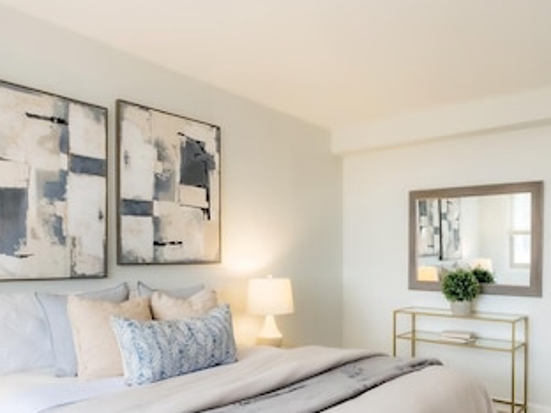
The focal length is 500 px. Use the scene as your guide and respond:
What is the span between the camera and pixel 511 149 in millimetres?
3782

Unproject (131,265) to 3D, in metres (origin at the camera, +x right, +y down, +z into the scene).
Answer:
(-0.84, 0.37, 3.15)

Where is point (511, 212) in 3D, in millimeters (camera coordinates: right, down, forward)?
(1815, 46, 3696)

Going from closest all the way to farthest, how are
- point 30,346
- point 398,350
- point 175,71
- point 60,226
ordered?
1. point 30,346
2. point 60,226
3. point 175,71
4. point 398,350

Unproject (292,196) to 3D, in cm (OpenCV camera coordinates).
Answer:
(16, -6, 426)

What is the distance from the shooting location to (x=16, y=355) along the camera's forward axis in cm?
235

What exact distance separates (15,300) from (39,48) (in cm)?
132

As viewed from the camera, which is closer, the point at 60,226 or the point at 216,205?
the point at 60,226

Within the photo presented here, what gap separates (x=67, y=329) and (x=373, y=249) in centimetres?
281

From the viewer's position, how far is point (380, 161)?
458 cm

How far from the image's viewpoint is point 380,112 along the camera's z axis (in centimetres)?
419

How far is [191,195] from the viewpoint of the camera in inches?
138

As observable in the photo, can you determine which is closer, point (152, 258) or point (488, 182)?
point (152, 258)

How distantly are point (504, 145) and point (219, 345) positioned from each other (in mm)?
2740

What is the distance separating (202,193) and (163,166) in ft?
1.09

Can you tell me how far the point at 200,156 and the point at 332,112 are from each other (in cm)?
126

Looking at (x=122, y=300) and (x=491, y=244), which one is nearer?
(x=122, y=300)

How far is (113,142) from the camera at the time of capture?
10.4 ft

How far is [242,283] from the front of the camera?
12.4ft

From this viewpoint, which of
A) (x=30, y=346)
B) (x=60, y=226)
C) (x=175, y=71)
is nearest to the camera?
(x=30, y=346)

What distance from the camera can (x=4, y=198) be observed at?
270 cm

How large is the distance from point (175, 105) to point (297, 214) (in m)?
1.34

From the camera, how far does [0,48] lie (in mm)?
2789
